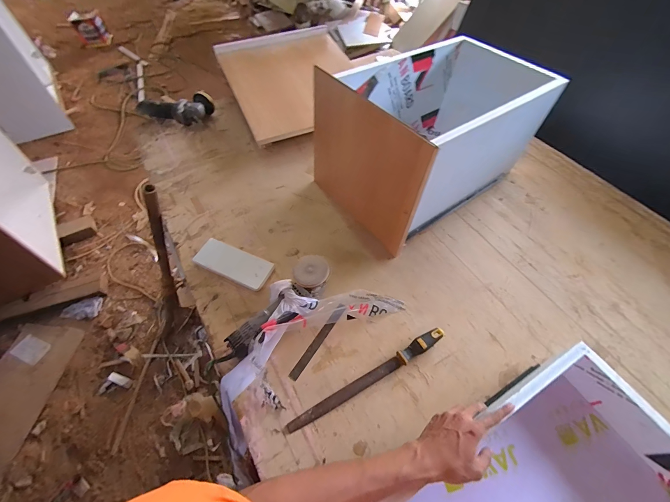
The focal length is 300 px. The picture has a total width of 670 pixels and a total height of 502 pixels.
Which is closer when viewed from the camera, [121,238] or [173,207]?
[173,207]

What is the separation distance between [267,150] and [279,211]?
0.912ft

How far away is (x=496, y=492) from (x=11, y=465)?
1.912 m

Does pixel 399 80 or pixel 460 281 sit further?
pixel 399 80

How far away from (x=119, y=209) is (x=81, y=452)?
1.434 metres

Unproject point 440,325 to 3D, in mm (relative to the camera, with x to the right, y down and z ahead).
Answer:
(239, 168, 689)

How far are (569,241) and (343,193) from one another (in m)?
0.632

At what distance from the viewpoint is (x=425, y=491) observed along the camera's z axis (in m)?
0.518

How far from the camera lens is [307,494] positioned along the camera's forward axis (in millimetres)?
368

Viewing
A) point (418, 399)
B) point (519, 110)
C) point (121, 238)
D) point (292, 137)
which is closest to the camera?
point (418, 399)

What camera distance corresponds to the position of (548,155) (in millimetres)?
1024

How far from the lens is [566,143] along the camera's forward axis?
1.611m

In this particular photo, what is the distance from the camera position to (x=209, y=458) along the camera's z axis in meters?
1.297

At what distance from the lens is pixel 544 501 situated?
0.508 meters

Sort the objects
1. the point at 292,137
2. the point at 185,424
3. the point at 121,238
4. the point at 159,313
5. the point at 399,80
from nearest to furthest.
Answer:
the point at 399,80, the point at 292,137, the point at 185,424, the point at 159,313, the point at 121,238

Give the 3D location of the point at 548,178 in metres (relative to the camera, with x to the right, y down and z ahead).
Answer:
(0.680, -0.233, 0.967)

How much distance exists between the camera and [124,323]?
1632 mm

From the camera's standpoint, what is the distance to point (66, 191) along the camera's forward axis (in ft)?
7.134

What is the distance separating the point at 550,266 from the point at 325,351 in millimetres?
616

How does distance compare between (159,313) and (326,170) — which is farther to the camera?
(159,313)

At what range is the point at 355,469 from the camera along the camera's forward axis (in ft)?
1.336

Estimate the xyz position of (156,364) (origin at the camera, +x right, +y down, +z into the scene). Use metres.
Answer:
(-0.883, 0.561, 1.504)

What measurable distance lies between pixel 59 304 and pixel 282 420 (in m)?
1.805
